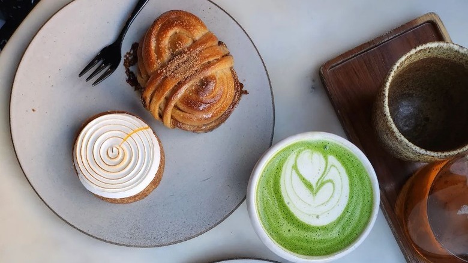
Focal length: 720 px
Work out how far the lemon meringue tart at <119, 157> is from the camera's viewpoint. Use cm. About 61.7 cm.
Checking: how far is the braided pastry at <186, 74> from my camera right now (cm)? Around 62.1 cm.
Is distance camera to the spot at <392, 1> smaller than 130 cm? Yes
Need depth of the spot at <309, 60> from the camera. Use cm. I'd estimate 67.2 cm.
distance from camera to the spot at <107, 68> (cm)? Roughly 63.6 cm from the viewpoint.
